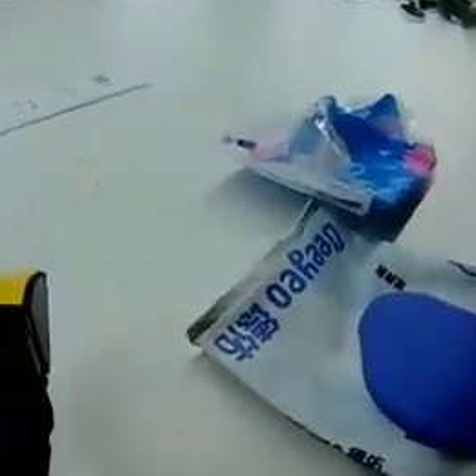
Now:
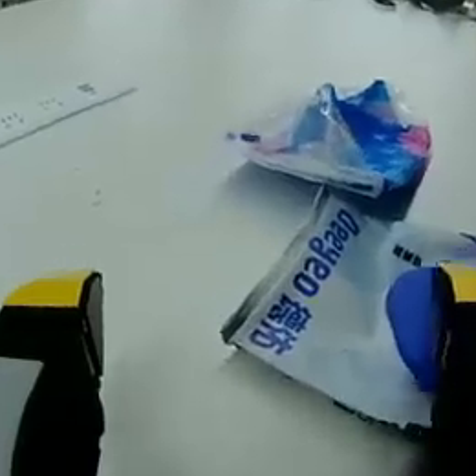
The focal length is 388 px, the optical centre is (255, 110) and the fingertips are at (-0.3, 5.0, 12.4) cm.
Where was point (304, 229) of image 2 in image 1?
[286, 240]
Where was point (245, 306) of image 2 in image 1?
[215, 309]
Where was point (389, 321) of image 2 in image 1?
[358, 341]
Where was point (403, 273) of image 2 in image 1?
[382, 295]
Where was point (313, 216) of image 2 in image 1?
[298, 229]
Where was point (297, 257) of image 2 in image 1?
[274, 267]
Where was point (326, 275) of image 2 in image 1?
[301, 289]
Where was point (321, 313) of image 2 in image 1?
[289, 326]
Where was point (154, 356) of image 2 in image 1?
[123, 346]
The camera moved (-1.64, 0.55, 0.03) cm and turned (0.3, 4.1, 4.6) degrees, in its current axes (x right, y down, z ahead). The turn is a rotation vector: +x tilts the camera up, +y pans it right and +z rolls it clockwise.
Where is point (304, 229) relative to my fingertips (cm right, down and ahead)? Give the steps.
Same point in image 1: (286, 240)
Lens distortion: small
Corrected for the turn = (286, 240) rotated by (-0.3, -4.1, -4.6) degrees = (269, 240)
Shift in x = 269 - 304 = -35 px
Pixels from centre = 269 - 255 = 14 px
Depth = (focal length * move right - pixels from centre * move ahead) / shift = (388 * (-1.64) - 14 * 0.03) / (-35) = (-636.32 - 0.42) / (-35) = -636.74 / (-35) = 18.2 cm
Right of the camera: about 2.4 cm
Down from the camera: about 5.8 cm
Offset = (right, down, depth) - fingertips = (2.4, 5.8, 18.2) - (-0.3, 5.0, 12.4) = (2.7, 0.8, 5.8) cm
Would the fingertips close on that exact spot? no
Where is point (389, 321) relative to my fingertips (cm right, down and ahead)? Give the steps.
Same point in image 1: (358, 341)
Lens distortion: significant, but it mostly cancels in the depth
Corrected for the turn = (358, 341) rotated by (-0.3, -4.1, -4.6) degrees = (347, 332)
Shift in x = 347 - 389 = -42 px
Pixels from centre = 347 - 255 = 92 px
Depth = (focal length * move right - pixels from centre * move ahead) / shift = (388 * (-1.64) - 92 * 0.03) / (-42) = (-636.32 - 2.76) / (-42) = -639.08 / (-42) = 15.2 cm
Right of the camera: about 6.1 cm
Down from the camera: about 9.7 cm
Offset = (right, down, depth) - fingertips = (6.1, 9.7, 15.2) - (-0.3, 5.0, 12.4) = (6.4, 4.7, 2.8) cm
Would the fingertips close on that exact spot? no
